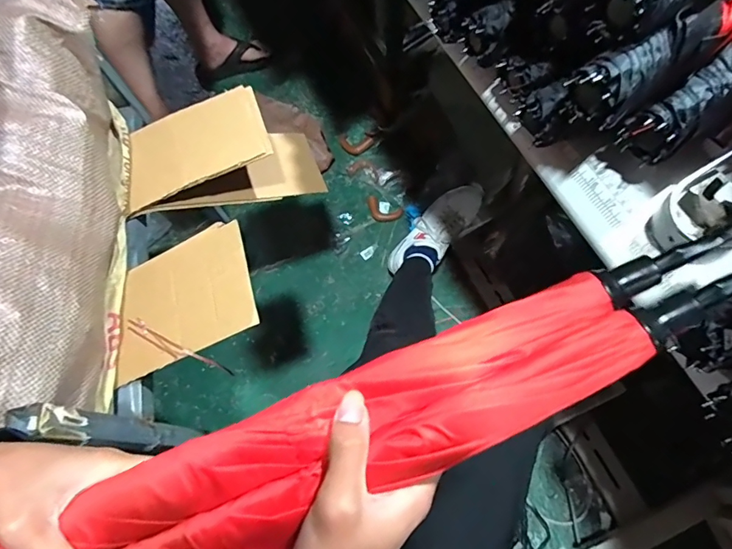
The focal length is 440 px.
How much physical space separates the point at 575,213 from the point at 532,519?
2.512 feet

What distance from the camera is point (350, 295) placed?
1.154m

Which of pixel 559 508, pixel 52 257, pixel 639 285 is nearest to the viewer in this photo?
pixel 639 285

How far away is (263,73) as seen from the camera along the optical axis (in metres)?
1.384

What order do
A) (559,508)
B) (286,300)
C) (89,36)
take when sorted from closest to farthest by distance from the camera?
(89,36) → (559,508) → (286,300)

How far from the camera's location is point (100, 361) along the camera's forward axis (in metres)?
0.562

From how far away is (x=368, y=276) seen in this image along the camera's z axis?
3.805 feet

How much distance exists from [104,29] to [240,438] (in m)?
0.928

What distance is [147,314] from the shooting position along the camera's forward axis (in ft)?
1.967

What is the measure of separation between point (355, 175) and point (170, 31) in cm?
85.1

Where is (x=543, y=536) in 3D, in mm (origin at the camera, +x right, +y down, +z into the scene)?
(366, 537, 896)

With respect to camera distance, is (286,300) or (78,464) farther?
(286,300)

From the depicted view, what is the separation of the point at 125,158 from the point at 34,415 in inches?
15.77

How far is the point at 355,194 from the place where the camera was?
4.118 ft

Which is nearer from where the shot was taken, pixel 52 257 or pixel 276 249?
pixel 52 257

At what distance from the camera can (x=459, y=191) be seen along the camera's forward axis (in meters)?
1.042

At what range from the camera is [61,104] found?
571mm

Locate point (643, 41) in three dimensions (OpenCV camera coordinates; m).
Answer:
(0.199, -0.167, 0.310)

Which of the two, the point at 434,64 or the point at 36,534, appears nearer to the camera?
the point at 36,534

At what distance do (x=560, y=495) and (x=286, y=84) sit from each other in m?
1.333

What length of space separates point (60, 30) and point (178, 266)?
326 mm

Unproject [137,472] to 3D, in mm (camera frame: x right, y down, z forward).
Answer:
(-161, 140, 322)

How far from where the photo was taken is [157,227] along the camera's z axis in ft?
3.969
